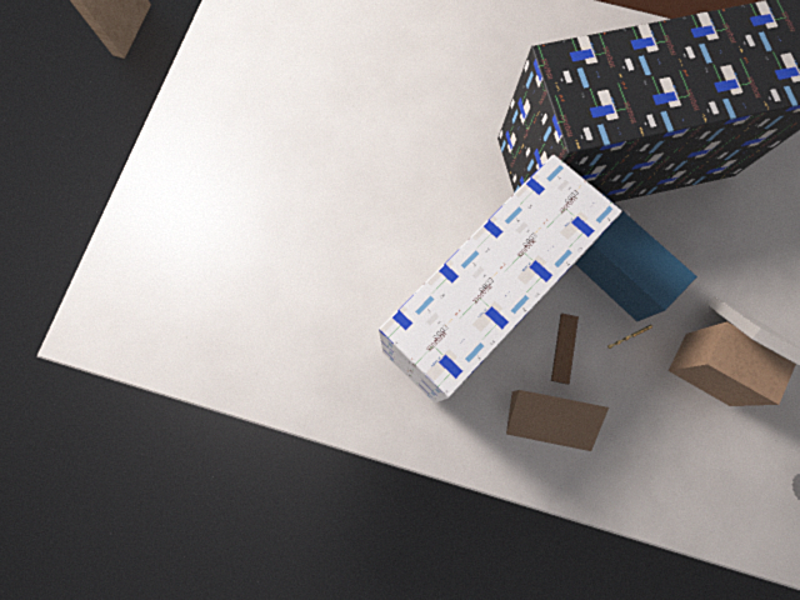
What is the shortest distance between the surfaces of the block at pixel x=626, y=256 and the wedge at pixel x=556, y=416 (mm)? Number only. 106
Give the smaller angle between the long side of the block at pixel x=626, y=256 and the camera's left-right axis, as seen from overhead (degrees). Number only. 46
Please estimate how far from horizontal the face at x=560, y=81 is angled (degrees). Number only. 0
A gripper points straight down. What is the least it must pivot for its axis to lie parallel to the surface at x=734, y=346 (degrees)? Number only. 90
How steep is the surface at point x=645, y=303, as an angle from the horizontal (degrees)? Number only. 89
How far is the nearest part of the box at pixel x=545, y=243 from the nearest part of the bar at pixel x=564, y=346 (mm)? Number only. 33
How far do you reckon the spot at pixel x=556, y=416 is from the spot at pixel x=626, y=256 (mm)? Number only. 174
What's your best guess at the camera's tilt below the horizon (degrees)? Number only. 77
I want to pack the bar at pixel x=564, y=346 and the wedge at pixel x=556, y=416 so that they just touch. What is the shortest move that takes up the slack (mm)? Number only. 18
